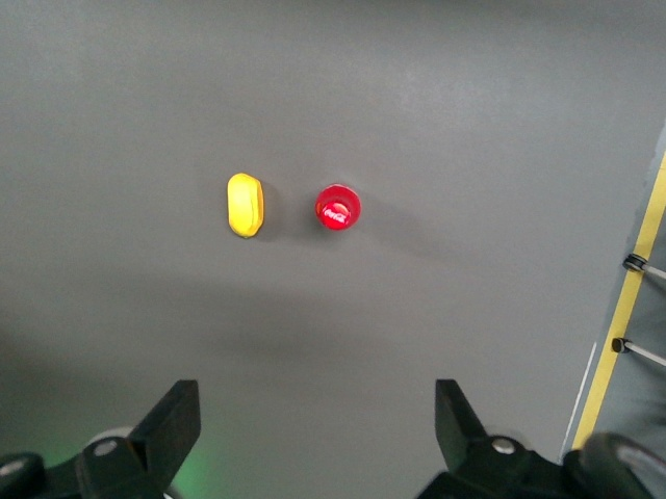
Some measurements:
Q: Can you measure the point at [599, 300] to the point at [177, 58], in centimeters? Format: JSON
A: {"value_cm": 67.1}
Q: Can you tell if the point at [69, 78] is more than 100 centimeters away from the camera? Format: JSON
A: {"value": false}
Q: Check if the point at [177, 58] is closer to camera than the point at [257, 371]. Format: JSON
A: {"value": true}
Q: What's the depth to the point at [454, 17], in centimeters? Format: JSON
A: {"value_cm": 50.5}
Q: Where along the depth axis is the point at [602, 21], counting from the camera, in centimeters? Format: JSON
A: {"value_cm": 50.4}
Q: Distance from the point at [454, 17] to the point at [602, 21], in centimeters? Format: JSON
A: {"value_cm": 18.7}
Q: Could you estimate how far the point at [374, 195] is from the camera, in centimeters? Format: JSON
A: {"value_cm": 54.7}
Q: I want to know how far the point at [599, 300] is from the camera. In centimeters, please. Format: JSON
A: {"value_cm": 57.3}
